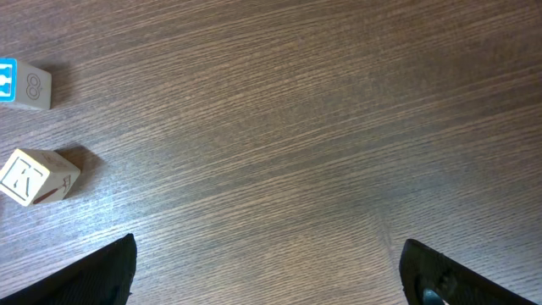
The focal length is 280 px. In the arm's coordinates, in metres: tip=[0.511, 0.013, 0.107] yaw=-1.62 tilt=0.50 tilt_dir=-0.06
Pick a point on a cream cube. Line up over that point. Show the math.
Cream cube: pixel (38, 174)
Spot straight below the gripper: (268, 208)
Gap right in the image ≈ -0.156 m
Gap up in the image ≈ 0.026 m
Image right, in the arm's axes = (cos(yaw), sin(yaw)) = (cos(-1.62), sin(-1.62)) = (-0.049, -0.999)
Image up, in the arm's axes = (-sin(yaw), cos(yaw)) = (0.999, -0.049)
Move = gap right × image right + gap up × image up = -0.156 × (-0.049, -0.999) + 0.026 × (0.999, -0.049) = (0.034, 0.155) m
Goal = tip + move = (0.511, 0.013) + (0.034, 0.155) = (0.545, 0.168) m
Length of the move = √(0.034² + 0.155²) = 0.159 m
Lined up before moving (within 0.02 m)? 0.159 ≥ 0.02, so no
